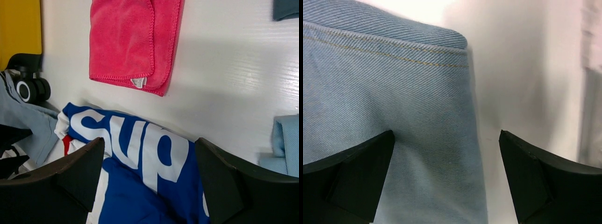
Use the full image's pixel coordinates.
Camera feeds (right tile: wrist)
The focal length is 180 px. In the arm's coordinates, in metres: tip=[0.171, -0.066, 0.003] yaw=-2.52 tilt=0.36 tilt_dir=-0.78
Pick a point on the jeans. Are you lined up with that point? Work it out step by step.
Jeans: pixel (387, 93)
Going straight down, the gripper lands at: (445, 134)
Gap right in the image ≈ -0.039 m
Gap up in the image ≈ 0.039 m
Image right, in the arm's axes = (cos(yaw), sin(yaw)) = (cos(-2.52), sin(-2.52)) = (-0.813, -0.582)
Image up, in the arm's axes = (-sin(yaw), cos(yaw)) = (0.582, -0.813)
Move = gap right × image right + gap up × image up = -0.039 × (-0.813, -0.582) + 0.039 × (0.582, -0.813) = (0.054, -0.009) m
Target = tip + move = (0.171, -0.066) + (0.054, -0.009) = (0.225, -0.075) m
Length of the move = √(0.054² + (-0.009)²) = 0.055 m
Lined up (within 0.02 m)? 0.055 ≥ 0.02, so no
